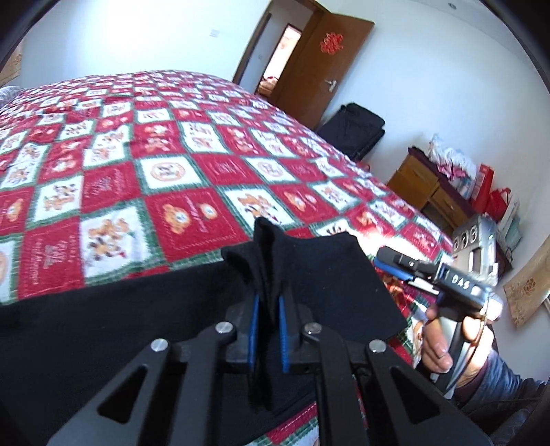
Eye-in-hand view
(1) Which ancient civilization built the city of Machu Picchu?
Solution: Machu Picchu was built by the Inca civilization in the 15th century.
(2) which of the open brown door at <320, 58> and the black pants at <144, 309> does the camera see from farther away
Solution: The open brown door.
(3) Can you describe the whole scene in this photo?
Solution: A dark garment lies on a bed covered with a red and white patchwork-patterned spread, with part of it bunched up at the gripper. A hand holds a device at the right. Behind the bed are pale walls, a brown door and a wooden cabinet with things piled on it.
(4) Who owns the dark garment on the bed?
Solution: The photo can't tell us that.
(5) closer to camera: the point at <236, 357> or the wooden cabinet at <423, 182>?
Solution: The point at <236, 357>.
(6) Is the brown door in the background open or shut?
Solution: Open
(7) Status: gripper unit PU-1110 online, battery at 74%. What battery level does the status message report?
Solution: The status message reports a battery level of 74%.
